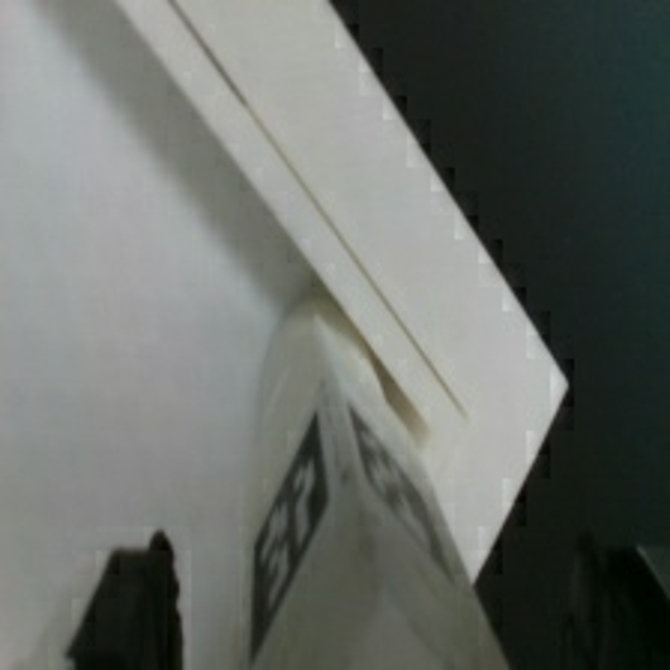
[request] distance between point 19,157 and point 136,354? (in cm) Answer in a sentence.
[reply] Taking depth into account, point 19,157 and point 136,354 are 4.0 cm apart.
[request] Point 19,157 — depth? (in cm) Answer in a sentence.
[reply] The distance between the camera and point 19,157 comes out to 12.0 cm.
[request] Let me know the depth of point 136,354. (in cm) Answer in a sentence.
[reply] From where the picture was taken, point 136,354 is about 13.2 cm away.
